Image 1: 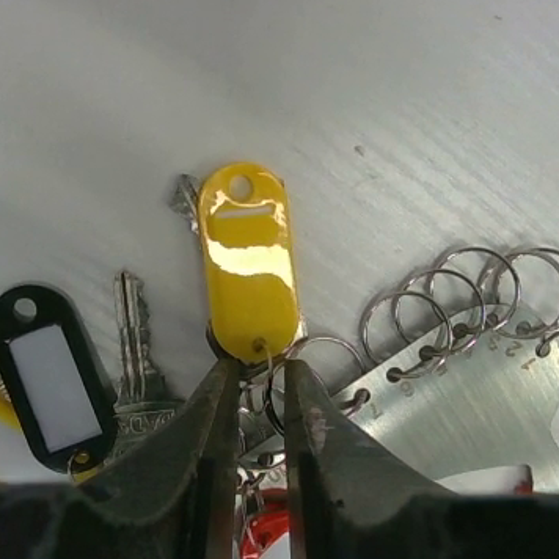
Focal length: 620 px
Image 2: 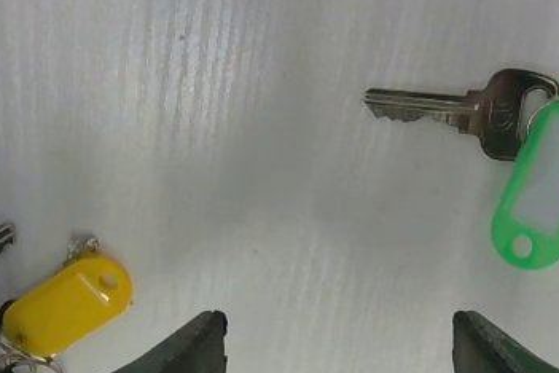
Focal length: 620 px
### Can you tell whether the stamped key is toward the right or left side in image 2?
right

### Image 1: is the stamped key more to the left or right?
left

